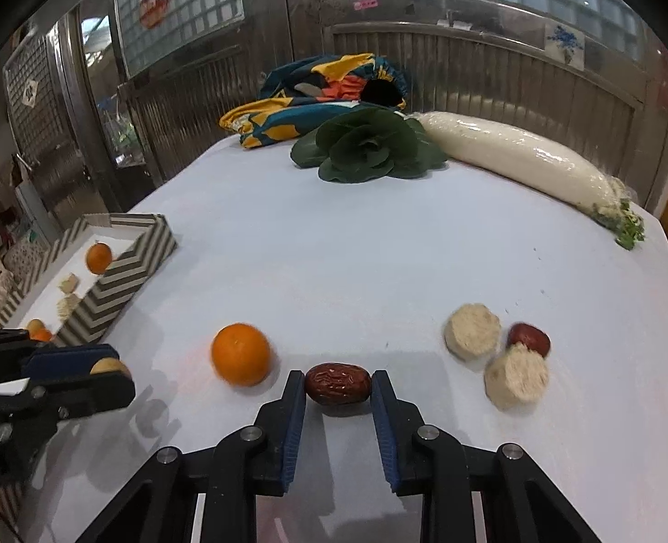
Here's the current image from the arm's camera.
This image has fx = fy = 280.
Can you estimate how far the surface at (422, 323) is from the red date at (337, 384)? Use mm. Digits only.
67

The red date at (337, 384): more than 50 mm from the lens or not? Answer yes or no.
yes

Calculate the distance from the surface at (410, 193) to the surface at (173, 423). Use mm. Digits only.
266

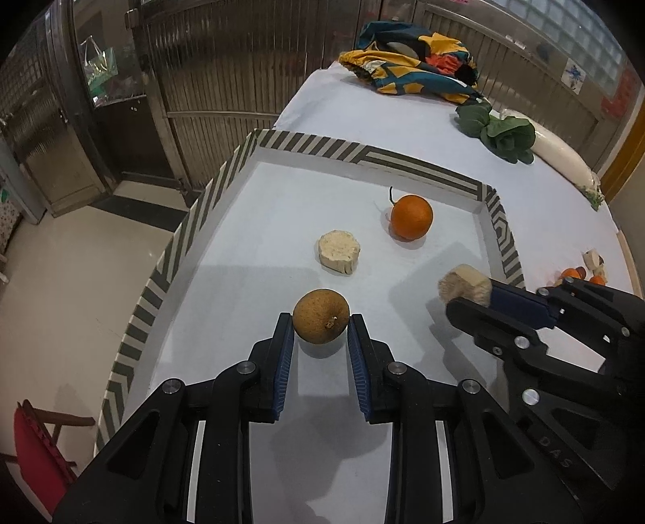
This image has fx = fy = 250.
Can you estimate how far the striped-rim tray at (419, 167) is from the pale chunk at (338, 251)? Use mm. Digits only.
109

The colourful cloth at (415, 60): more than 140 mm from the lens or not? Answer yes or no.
yes

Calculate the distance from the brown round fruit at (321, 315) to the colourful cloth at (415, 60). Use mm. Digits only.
469

